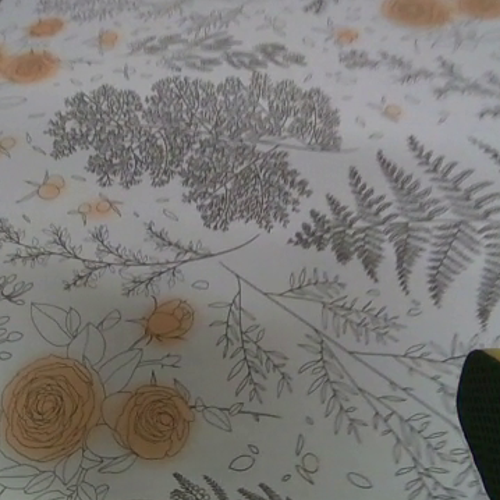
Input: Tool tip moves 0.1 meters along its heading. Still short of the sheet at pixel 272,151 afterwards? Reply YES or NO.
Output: YES.
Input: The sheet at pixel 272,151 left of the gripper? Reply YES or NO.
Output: NO.
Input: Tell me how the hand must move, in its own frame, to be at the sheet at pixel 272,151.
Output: Right: 0.043 meters, down: 0.036 meters, forward: 0.187 meters.
